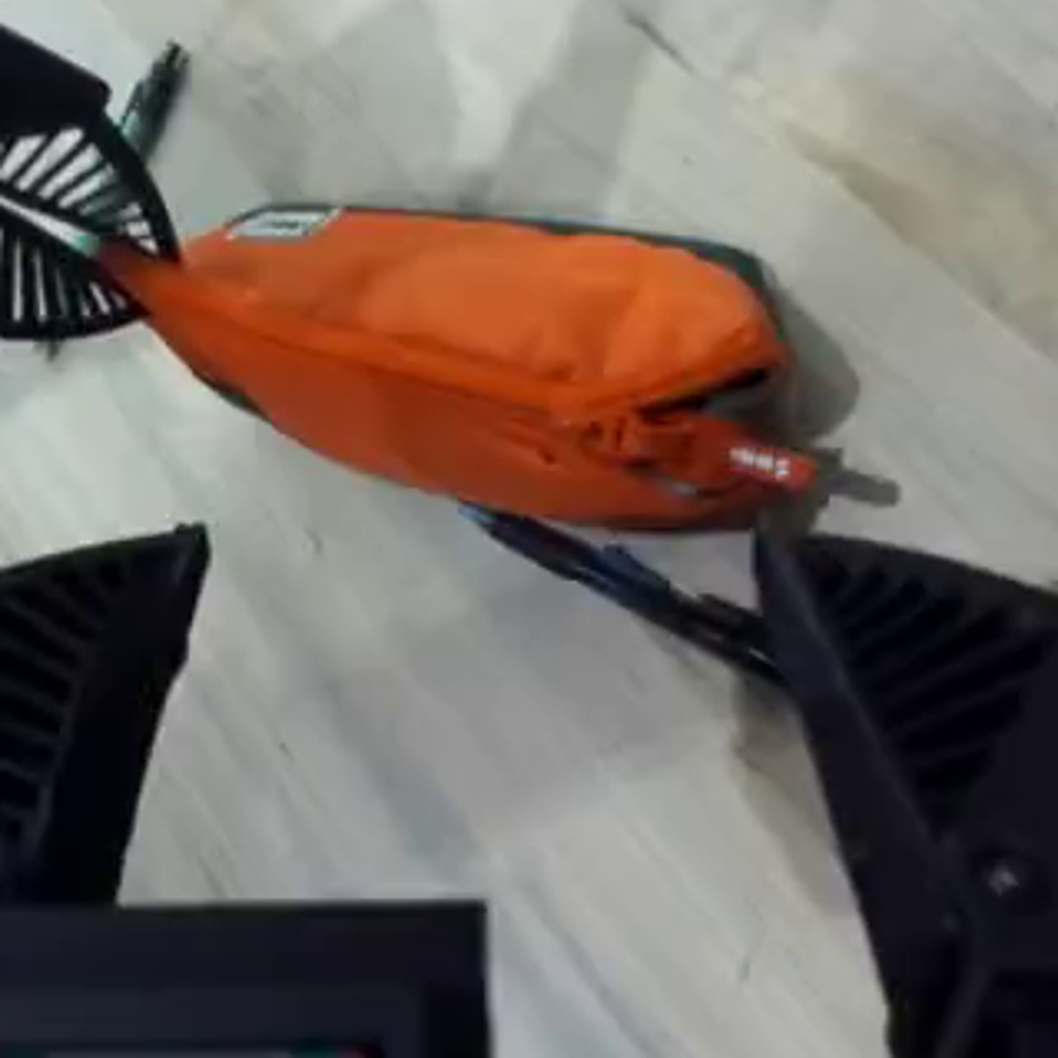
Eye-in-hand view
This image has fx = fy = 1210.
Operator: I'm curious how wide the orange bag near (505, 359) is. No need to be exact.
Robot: 78 millimeters wide.
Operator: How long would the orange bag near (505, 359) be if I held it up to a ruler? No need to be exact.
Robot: About 185 millimeters.
